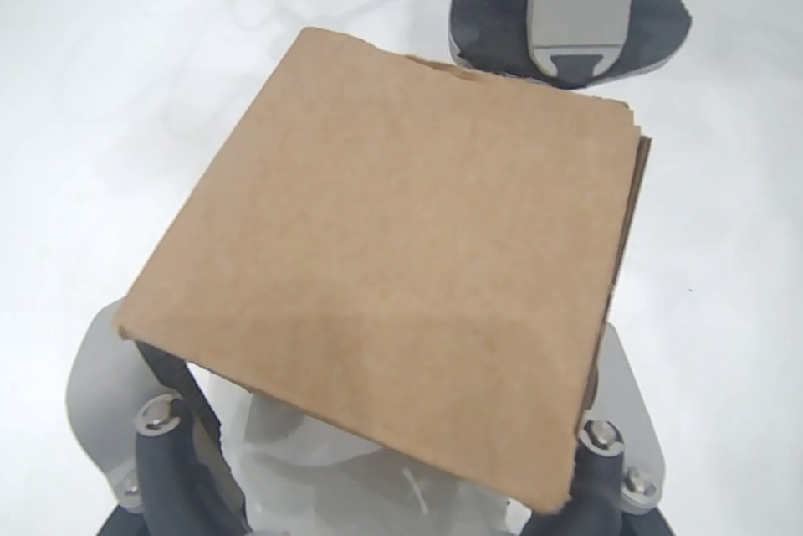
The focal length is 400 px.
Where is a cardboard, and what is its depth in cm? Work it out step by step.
Position in the image: (398, 250)
Edges: (217, 155), (605, 317)
Size in pixels = √((605 - 217)² + (317 - 155)²) = 420 px
Actual size ≈ 8.2 cm
Distance from the camera = focal length × actual size / size in pixels = 400 × 8.2 / 420 = 7.8 cm
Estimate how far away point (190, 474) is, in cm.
7.1
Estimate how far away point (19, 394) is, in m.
0.142
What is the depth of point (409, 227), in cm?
7.6
